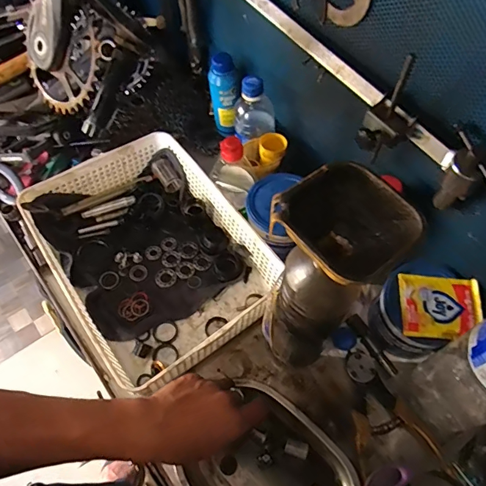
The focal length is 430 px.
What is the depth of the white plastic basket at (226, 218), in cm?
60.8
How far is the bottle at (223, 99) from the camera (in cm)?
71.1
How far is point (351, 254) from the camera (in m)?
0.407
